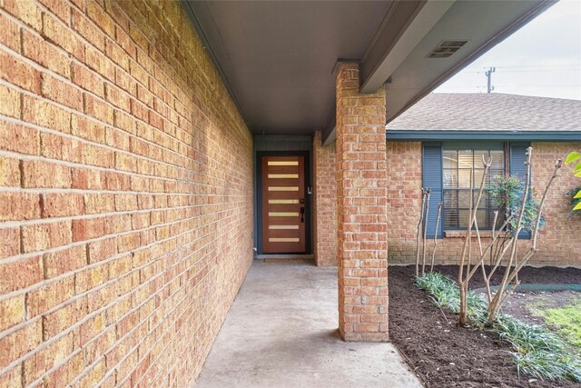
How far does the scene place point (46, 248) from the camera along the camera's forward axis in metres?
0.98

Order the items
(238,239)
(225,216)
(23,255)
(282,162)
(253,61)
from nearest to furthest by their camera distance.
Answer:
(23,255)
(253,61)
(225,216)
(238,239)
(282,162)

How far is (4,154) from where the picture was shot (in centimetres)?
83

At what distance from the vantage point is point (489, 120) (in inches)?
306

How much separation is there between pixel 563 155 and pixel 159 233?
826 cm

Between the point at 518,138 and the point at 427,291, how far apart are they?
4.05 m

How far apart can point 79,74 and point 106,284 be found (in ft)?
2.37

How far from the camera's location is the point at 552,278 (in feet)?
20.3

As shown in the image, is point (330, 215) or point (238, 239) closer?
point (238, 239)

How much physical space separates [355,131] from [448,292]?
2793 millimetres

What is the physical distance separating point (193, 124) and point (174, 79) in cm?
52

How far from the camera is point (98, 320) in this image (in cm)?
125

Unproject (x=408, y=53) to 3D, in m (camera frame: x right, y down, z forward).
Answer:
(0.85, -1.01, 2.62)

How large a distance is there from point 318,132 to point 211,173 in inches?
167

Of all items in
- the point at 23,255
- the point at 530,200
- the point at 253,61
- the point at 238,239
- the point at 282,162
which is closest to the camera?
the point at 23,255

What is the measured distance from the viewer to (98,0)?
4.21 feet

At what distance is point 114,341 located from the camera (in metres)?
1.37

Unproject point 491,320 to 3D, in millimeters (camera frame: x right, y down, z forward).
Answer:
(2044, 1283, 3721)

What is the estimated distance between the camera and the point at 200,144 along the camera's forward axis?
114 inches

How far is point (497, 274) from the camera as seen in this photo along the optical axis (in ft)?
21.2

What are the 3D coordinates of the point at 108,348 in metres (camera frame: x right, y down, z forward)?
(-0.66, 0.56, 1.32)

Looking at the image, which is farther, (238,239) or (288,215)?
(288,215)

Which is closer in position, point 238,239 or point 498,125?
point 238,239
